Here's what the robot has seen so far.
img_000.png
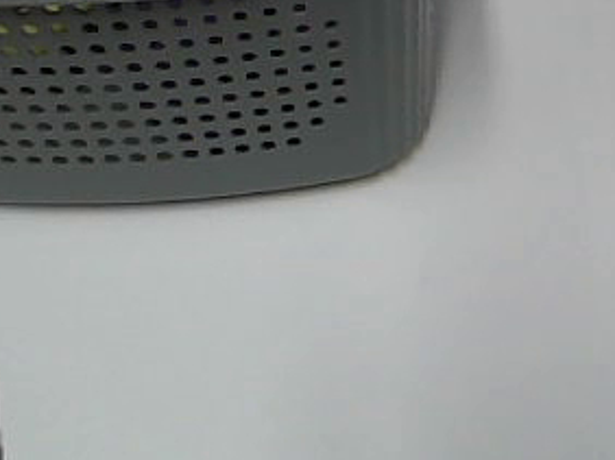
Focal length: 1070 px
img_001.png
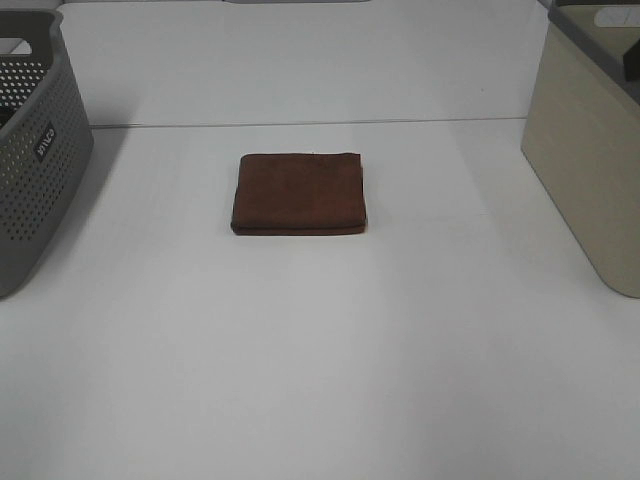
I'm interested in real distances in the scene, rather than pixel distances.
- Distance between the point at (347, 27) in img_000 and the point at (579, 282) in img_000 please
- 0.132 m
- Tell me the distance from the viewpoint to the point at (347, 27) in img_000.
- 0.364 m
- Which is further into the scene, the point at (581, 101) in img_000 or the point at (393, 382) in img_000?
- the point at (581, 101) in img_000
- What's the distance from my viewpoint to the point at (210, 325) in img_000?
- 0.412 m
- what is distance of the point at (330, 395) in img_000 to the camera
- 0.389 m
